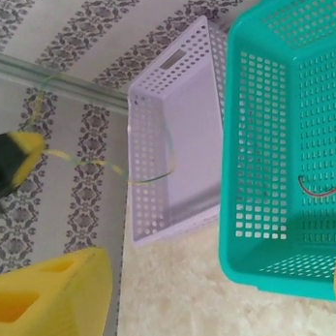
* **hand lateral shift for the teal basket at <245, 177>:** Right by 32 millimeters.
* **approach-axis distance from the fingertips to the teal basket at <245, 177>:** 339 millimeters.
